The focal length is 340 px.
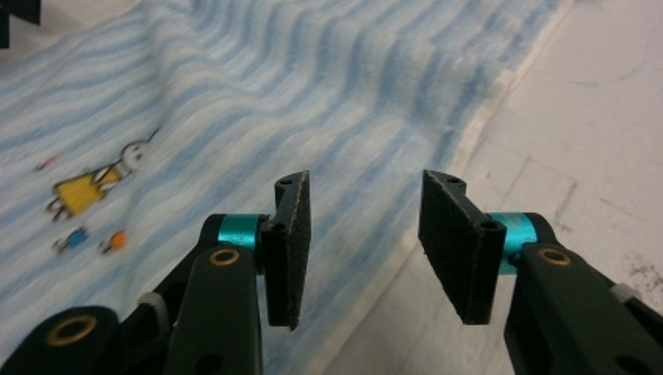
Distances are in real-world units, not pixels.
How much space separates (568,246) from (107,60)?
250 mm

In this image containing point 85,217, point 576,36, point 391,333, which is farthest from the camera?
point 576,36

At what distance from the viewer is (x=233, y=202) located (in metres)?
0.14

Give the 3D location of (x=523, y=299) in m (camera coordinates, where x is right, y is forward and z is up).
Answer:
(0.038, 0.067, -0.022)

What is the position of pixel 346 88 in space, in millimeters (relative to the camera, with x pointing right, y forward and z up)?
(8, 176, 51)

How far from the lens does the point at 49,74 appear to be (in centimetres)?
19.4

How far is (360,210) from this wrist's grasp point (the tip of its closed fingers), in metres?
0.02

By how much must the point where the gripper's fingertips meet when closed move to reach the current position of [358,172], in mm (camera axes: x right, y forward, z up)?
(3, 33, 13)

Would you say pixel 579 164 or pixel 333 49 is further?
pixel 333 49

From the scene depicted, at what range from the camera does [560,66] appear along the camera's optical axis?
17.8 cm

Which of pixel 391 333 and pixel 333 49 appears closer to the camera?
pixel 391 333

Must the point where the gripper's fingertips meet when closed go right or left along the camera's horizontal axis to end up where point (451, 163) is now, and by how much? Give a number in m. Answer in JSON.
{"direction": "right", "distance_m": 0.043}

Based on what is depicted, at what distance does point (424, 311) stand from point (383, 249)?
0.03m

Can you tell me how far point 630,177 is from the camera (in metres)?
0.14

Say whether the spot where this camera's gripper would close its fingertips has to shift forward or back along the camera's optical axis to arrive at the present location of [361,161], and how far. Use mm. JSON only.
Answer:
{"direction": "forward", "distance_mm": 36}

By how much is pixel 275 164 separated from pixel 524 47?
154mm

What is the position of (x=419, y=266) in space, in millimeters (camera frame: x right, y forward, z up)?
(32, 121, -28)

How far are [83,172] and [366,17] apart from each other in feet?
0.58

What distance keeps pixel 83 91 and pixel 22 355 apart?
0.18 metres

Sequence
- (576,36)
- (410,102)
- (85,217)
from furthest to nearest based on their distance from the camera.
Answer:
1. (576,36)
2. (410,102)
3. (85,217)

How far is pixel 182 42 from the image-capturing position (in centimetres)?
20.4

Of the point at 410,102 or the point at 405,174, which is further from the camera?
the point at 410,102

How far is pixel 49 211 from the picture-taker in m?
0.14

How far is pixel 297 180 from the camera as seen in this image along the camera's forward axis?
0.09m

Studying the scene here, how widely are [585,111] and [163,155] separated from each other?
0.20 metres

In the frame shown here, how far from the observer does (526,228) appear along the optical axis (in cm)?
7.6

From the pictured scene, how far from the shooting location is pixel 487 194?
0.14 meters
